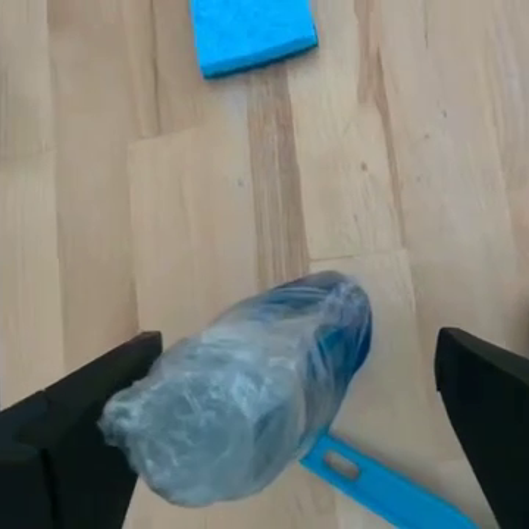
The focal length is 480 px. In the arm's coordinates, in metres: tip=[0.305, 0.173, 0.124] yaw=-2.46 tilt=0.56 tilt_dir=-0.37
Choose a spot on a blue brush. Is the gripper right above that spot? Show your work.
Blue brush: pixel (403, 495)
Going straight down, the gripper lands at: (294, 349)
Offset right in the picture ≈ 0.023 m
Offset up in the picture ≈ -0.069 m
Picture right, in the arm's axes = (cos(yaw), sin(yaw)) = (cos(-2.46), sin(-2.46)) = (-0.777, -0.630)
Picture up, in the arm's axes = (-sin(yaw), cos(yaw)) = (0.630, -0.777)
Move = offset right * picture right + offset up * picture up = 0.023 * (-0.777, -0.630) + (-0.069) * (0.630, -0.777) = (-0.061, 0.039) m
New position = tip + move = (0.305, 0.173) + (-0.061, 0.039) = (0.244, 0.212) m
Length of the move = sqrt((-0.061)^2 + 0.039^2) = 0.072 m
Lined up (within 0.02 m)? 0.072 >= 0.02, so no
